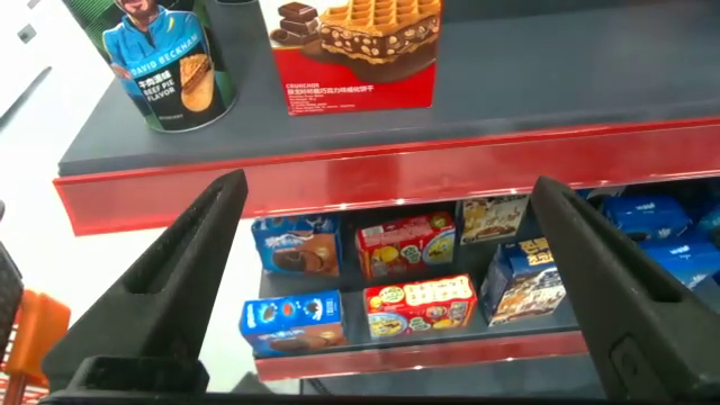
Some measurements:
Query: How far does the red-and-white waffle box lie from the point of view of this shot?
[A] 21 cm [B] 46 cm
Result: [A] 21 cm
Query: Please estimate the real-world length of the red pack, taking its longest visible dimension.
[A] 22 cm [B] 15 cm
Result: [B] 15 cm
Query: How far back from the lens is the red pack?
[A] 17 cm [B] 31 cm [C] 56 cm [D] 103 cm
Result: [C] 56 cm
